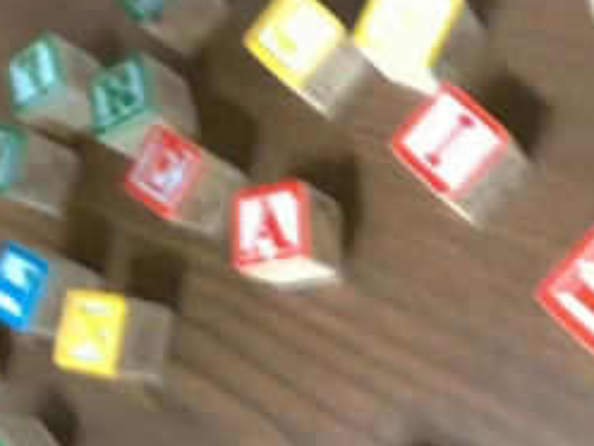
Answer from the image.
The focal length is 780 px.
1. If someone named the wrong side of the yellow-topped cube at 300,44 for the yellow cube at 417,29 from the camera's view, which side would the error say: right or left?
Left
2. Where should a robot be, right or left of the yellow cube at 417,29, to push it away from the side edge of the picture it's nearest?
Right
